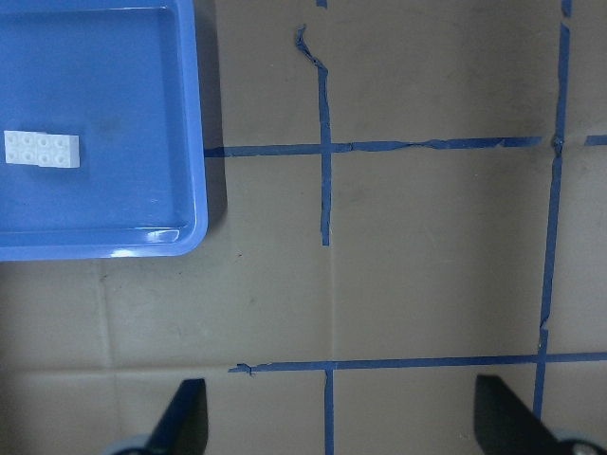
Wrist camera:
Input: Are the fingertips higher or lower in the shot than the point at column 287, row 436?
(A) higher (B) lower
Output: A
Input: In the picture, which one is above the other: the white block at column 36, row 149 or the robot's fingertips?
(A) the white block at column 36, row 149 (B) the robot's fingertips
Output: A
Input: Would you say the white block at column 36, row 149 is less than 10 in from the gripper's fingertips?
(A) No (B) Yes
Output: A
